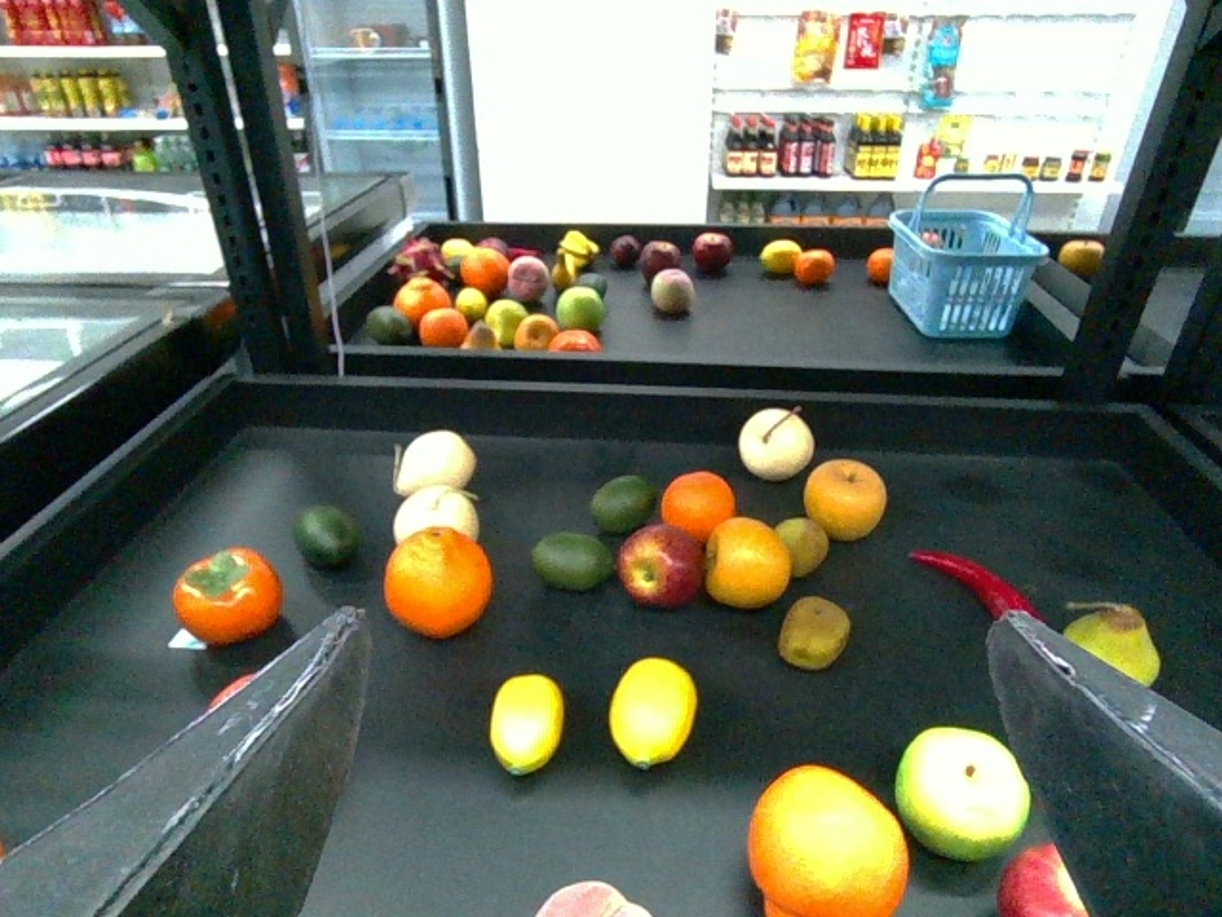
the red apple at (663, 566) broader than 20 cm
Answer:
No
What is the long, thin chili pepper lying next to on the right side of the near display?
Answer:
It is lying next to a pear with a stem.
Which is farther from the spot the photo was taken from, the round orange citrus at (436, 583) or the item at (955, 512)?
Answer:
The item at (955, 512)
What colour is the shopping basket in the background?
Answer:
Light blue
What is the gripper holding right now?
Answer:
Nothing, it looks empty
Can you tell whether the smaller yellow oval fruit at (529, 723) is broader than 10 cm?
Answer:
No
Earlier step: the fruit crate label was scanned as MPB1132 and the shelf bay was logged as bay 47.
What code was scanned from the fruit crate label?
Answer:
The fruit crate label was scanned as MPB1132.
